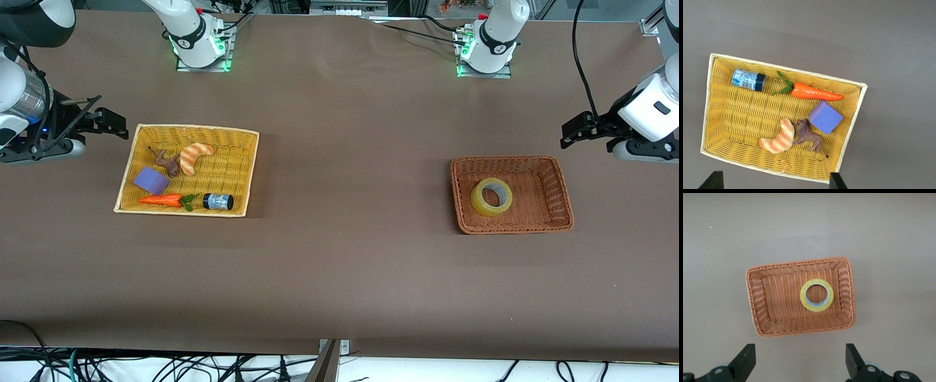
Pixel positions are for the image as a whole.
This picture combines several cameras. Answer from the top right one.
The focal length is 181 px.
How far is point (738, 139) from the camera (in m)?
0.555
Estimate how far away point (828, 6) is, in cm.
45.9
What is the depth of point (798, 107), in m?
0.519
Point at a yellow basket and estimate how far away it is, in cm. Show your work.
Location: (706, 124)
Opposite edges: (705, 105), (850, 135)
Size in the image = √((850 - 705)² + (135 - 105)²) = 148 px
Real size ≈ 38.1 cm
Depth = focal length × real size / size in the image = 181 × 38.1 / 148 = 46.6 cm
